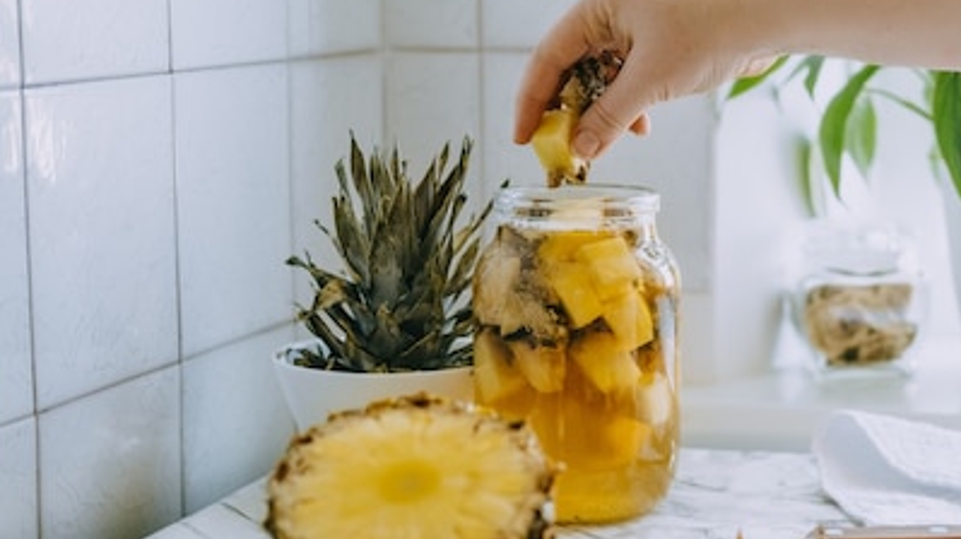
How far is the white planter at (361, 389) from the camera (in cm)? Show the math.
Opposite edges: (285, 403), (471, 369)
Physical size ≈ 12.3 cm
Apparent size = √((471 − 285)² + (403 − 369)²) = 189 px
Focal length ≈ 2050 px
Distance = focal length × physical size ÷ apparent size = 2050 × 12.3 ÷ 189 = 133.4 cm
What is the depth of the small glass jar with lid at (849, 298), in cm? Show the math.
Opposite edges: (856, 219), (856, 377)
Physical size ≈ 13.7 cm
Apparent size = 377 − 219 = 158 px
Distance = focal length × physical size ÷ apparent size = 2050 × 13.7 ÷ 158 = 177.8 cm
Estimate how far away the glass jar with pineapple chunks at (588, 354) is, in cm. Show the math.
Opposite edges: (575, 186), (575, 526)
Physical size ≈ 21.2 cm
Apparent size = 526 − 186 = 340 px
Distance = focal length × physical size ÷ apparent size = 2050 × 21.2 ÷ 340 = 127.8 cm
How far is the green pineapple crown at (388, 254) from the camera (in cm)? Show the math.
Opposite edges: (351, 134), (349, 372)
Physical size ≈ 15.6 cm
Apparent size = √((351 − 349)² + (372 − 134)²) = 238 px
Distance = focal length × physical size ÷ apparent size = 2050 × 15.6 ÷ 238 = 134.4 cm
